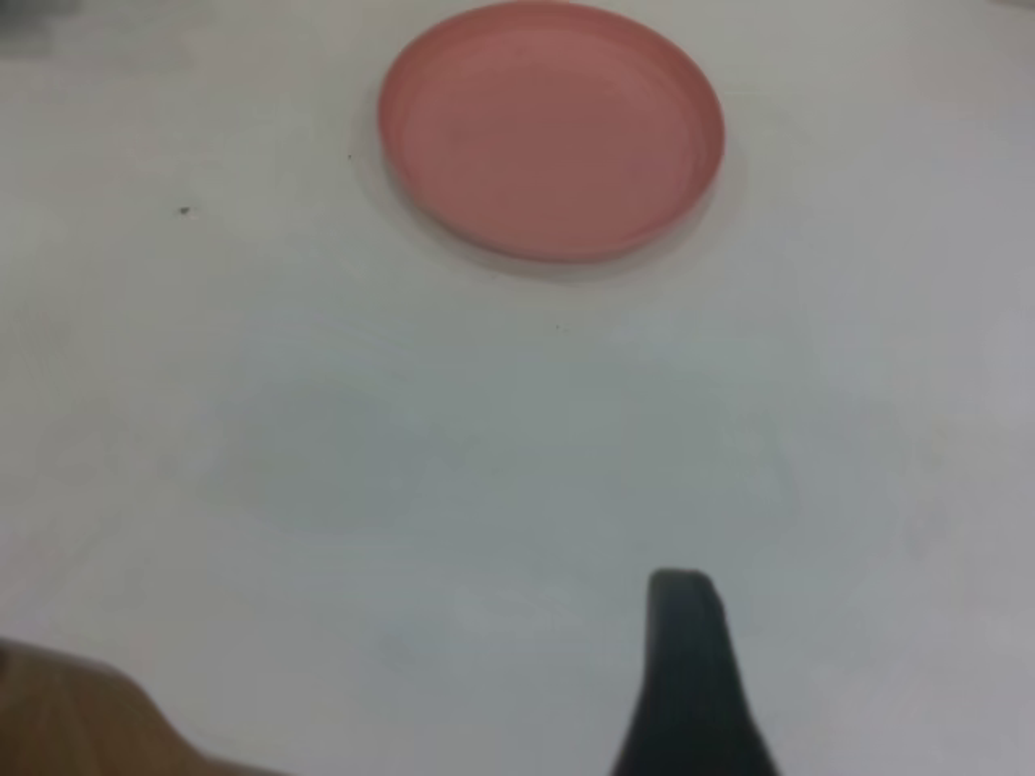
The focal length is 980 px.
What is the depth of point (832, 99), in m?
0.618
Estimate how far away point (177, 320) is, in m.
0.507
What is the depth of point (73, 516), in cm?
45.0
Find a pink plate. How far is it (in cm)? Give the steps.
Location: (550, 131)
Opposite edges: (380, 131), (723, 131)
Size in pixels = 723 - 380 = 343 px
Real size ≈ 19.8 cm
Depth = focal length · real size / size in pixels = 980 · 19.8 / 343 = 56.6 cm
